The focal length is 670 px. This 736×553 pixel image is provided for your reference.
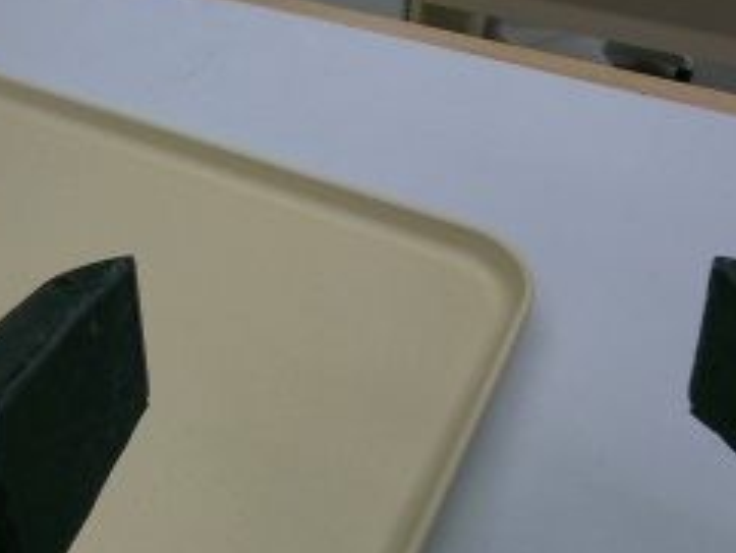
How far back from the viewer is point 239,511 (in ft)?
0.555

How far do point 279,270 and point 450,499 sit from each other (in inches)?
4.12

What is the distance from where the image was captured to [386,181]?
0.300 metres

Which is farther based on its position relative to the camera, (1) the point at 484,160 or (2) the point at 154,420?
(1) the point at 484,160

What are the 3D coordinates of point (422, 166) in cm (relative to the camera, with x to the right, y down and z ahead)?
(2.6, -5.2, 31.4)

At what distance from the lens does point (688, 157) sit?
1.105ft

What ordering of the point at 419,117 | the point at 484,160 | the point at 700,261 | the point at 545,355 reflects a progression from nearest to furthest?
the point at 545,355
the point at 700,261
the point at 484,160
the point at 419,117

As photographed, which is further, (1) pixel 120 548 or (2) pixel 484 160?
(2) pixel 484 160

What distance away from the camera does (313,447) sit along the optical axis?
0.185 meters

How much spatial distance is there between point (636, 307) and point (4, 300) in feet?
0.726

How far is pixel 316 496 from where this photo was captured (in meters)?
0.174

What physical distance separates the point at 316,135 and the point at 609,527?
225 millimetres

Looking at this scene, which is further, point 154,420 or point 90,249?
point 90,249

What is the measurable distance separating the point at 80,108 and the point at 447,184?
180 millimetres

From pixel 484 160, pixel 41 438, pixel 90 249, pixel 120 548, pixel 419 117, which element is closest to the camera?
pixel 41 438

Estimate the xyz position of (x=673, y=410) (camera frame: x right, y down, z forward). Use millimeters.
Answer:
(93, 41, 205)

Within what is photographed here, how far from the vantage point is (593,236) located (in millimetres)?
277

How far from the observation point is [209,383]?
0.657ft

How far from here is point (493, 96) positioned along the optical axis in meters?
0.381

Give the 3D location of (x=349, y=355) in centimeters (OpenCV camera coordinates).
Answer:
(-0.6, 2.5, 21.3)

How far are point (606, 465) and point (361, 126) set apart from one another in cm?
21.3

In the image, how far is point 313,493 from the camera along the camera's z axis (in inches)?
6.87

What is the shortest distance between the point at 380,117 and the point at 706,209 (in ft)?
0.541
